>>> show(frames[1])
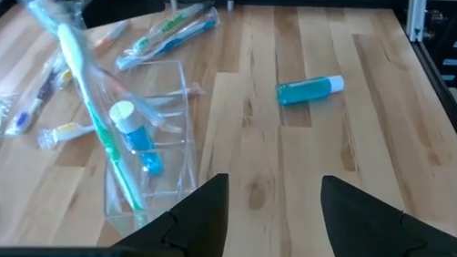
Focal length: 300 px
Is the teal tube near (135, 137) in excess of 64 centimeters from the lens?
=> No
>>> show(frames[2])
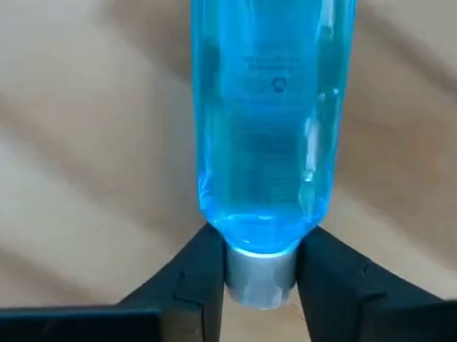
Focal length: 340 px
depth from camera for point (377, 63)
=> 9.0 centimeters
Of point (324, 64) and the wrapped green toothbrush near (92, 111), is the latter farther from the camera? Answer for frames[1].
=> No
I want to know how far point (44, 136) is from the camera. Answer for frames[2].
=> 10.7 centimeters
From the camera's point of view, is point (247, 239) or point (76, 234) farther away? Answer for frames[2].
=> Point (76, 234)
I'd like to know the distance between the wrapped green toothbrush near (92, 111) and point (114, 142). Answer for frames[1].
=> 3.1 centimeters
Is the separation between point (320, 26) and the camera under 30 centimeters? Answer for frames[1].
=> No
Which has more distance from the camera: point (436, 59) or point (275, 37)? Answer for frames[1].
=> Point (436, 59)
